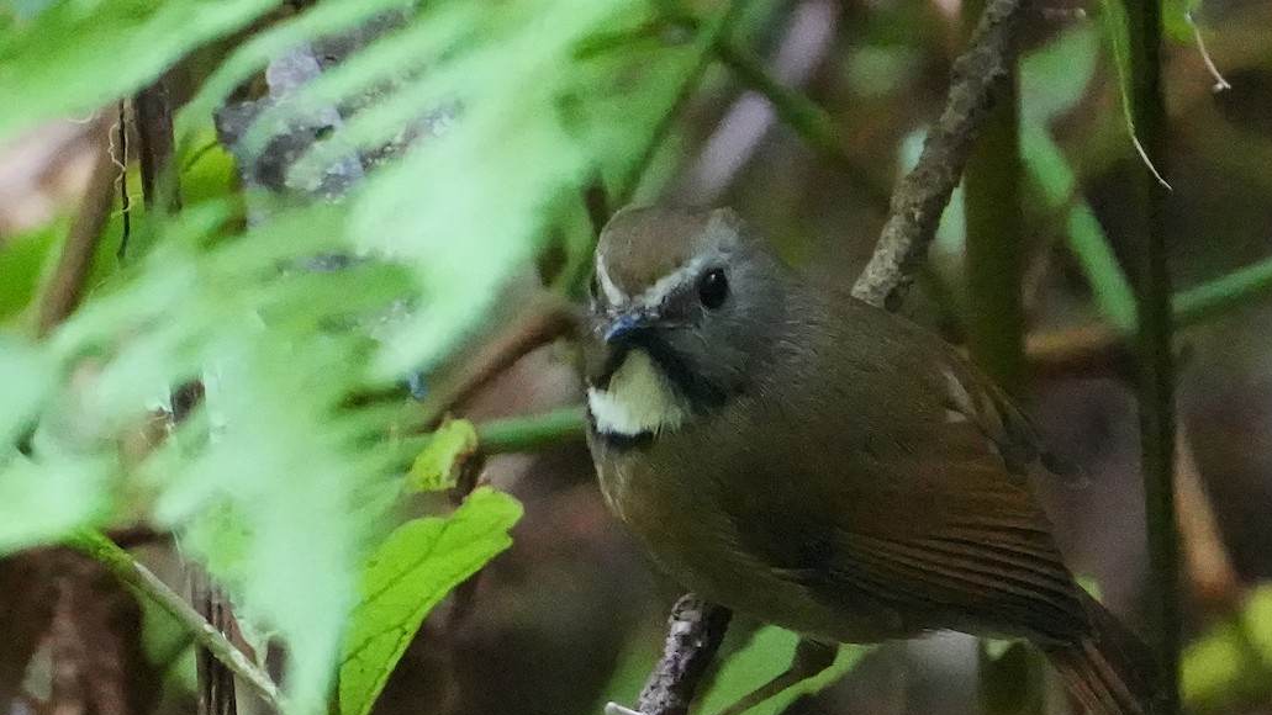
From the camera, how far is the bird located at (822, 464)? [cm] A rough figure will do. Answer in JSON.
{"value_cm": 35}
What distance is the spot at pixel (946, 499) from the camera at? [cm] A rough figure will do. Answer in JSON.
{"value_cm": 35}
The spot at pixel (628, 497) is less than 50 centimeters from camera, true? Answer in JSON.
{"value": true}
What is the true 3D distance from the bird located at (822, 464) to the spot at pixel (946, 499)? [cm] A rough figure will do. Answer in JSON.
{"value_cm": 2}
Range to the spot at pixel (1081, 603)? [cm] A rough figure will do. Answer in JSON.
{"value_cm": 35}
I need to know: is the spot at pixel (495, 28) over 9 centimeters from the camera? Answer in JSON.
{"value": true}
